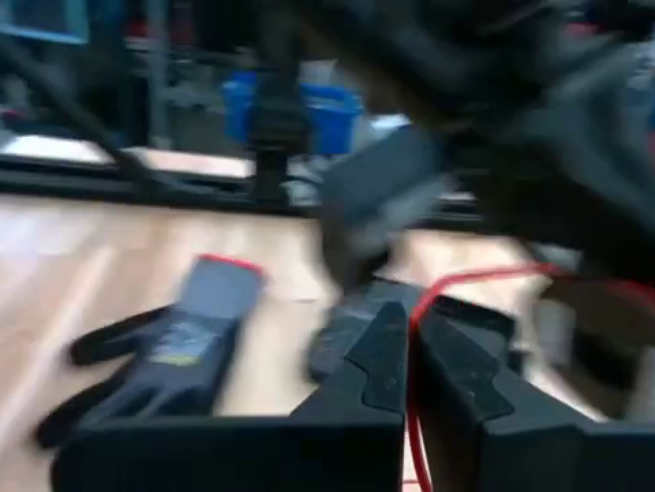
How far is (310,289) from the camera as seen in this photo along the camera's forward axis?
0.47 metres

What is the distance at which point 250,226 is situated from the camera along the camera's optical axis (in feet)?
1.85

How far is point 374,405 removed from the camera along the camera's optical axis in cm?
6.0

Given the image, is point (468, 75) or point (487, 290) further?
point (487, 290)

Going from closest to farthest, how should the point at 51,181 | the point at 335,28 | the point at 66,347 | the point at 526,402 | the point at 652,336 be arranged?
the point at 526,402 → the point at 652,336 → the point at 335,28 → the point at 66,347 → the point at 51,181

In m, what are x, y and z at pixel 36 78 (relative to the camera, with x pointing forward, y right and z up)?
(0.483, -0.298, 0.172)

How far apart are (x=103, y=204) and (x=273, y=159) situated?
20.9 cm

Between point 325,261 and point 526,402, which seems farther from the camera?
point 325,261

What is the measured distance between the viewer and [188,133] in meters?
2.62

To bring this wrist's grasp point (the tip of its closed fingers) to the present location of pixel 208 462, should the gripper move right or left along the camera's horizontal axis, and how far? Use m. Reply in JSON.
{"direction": "left", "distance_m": 0.030}

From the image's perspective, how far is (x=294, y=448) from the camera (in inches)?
1.39

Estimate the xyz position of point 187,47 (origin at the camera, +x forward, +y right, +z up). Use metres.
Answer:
(2.862, -0.868, 1.245)

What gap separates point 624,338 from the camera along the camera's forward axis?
0.14 m

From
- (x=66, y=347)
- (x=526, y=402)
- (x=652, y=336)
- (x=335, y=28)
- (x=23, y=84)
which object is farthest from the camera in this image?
(x=23, y=84)

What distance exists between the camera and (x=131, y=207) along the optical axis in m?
0.56

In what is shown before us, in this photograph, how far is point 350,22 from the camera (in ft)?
0.52

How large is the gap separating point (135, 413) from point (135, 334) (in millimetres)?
83

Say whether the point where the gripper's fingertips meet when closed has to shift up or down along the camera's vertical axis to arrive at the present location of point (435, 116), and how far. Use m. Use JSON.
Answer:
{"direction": "up", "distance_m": 0.064}

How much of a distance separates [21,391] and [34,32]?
217.2 cm

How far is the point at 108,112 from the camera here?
231.9cm

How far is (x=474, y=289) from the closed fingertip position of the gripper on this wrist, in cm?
44.2

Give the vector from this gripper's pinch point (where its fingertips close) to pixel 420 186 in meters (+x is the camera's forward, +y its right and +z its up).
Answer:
(0.014, 0.005, 0.036)

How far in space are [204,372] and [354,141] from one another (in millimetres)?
1730

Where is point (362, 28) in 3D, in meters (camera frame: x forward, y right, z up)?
(0.156, 0.013, 0.077)

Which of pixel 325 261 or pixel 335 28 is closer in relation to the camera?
pixel 325 261

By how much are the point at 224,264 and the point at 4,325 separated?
6.99 inches

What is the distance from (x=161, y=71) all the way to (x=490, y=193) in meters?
2.47
